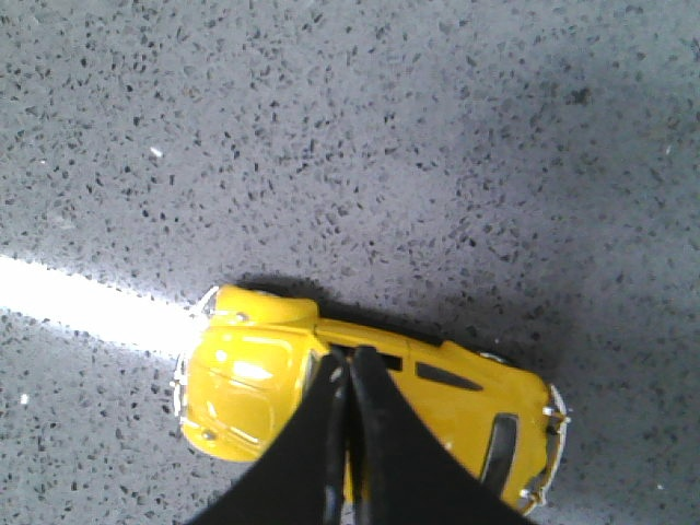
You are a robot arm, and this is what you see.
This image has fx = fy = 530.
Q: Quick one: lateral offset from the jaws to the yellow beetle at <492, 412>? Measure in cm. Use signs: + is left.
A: -3.5
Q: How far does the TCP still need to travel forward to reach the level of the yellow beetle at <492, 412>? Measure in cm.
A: 1.5
